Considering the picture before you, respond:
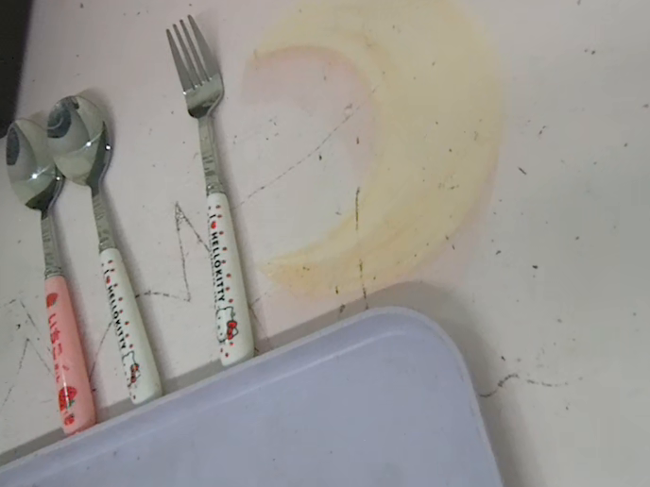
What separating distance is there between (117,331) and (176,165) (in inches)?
3.34

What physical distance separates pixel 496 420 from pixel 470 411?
1.0cm

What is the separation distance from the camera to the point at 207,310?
0.314m

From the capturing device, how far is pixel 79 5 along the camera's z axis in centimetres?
42.9

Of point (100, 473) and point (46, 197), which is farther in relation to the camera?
point (46, 197)

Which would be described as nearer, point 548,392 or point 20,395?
point 548,392

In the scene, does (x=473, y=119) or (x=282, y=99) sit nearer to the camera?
(x=473, y=119)

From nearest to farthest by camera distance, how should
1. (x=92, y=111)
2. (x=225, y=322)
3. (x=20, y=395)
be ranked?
(x=225, y=322), (x=20, y=395), (x=92, y=111)

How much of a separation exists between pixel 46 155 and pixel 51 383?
0.124 m

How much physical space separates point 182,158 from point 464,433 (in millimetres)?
201

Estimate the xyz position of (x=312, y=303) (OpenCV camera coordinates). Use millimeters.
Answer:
(-4, 24, 287)

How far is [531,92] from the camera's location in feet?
0.864

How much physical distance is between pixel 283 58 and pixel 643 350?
219 mm

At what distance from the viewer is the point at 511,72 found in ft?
0.887

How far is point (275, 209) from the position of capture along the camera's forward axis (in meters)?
0.310

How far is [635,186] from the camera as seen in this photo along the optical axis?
23.2cm

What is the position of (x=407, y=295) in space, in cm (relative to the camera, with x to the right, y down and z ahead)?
(3.6, 2.0, 26.6)

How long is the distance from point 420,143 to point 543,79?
2.34 inches

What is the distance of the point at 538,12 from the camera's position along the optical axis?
0.271 metres

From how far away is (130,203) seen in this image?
35.8cm

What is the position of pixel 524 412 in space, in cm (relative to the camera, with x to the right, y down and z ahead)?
(7.5, 5.8, 23.1)

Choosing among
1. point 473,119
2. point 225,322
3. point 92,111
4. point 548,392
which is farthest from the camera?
point 92,111

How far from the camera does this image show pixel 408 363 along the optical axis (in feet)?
0.843
